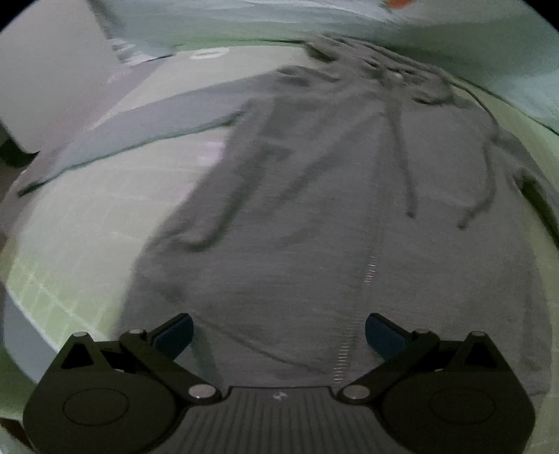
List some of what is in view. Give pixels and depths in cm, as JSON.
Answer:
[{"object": "grey zip hoodie", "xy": [314, 195], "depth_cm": 22.0}, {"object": "green grid mat", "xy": [87, 224], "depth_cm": 24.0}]

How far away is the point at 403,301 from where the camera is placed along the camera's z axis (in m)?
0.168

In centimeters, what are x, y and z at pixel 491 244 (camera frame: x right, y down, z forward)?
(19.4, -0.8, 18.1)

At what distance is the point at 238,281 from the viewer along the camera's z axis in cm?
18.6

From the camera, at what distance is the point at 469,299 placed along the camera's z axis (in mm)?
162

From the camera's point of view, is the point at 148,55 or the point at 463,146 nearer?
the point at 463,146

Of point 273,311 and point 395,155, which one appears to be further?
point 395,155

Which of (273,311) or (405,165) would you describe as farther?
(405,165)

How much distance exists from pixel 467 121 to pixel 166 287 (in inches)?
17.08

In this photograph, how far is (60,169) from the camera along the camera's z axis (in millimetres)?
314

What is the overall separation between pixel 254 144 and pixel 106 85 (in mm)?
627

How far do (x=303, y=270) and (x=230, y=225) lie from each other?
0.072 metres

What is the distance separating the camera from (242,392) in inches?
2.38

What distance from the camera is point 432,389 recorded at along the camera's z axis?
0.054 metres

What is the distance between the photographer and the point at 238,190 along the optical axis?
22.7 cm

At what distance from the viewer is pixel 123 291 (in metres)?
0.193

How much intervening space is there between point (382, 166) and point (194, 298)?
20.6 centimetres

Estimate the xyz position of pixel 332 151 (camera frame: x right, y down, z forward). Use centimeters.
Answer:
(5.4, -10.1, 24.4)
